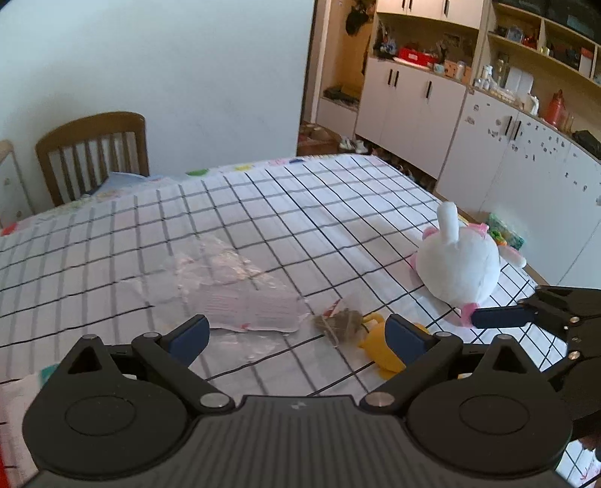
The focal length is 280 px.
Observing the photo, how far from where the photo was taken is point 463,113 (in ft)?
5.144

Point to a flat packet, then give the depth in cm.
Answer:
[244,304], 26.8 cm

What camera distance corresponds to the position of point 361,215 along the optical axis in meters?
0.414

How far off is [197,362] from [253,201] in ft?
0.838

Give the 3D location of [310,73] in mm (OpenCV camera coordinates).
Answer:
(144, -1896, 2590)

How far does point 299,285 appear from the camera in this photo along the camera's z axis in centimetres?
30.0

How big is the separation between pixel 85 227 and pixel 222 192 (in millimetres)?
223

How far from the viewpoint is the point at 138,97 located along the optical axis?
80.1 cm

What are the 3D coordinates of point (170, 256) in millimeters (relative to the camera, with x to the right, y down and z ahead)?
(-149, 7, 308)

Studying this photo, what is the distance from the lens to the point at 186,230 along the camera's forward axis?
1.133 feet

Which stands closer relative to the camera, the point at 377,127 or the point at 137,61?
the point at 137,61

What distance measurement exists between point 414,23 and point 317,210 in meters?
2.490

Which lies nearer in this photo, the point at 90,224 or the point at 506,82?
the point at 90,224

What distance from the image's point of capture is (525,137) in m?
1.259

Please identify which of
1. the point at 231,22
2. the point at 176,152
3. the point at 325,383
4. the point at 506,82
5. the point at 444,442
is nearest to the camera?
the point at 444,442

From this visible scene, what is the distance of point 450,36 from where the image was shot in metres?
1.587

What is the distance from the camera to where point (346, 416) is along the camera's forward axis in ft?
0.174

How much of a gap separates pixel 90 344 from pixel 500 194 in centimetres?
212.8
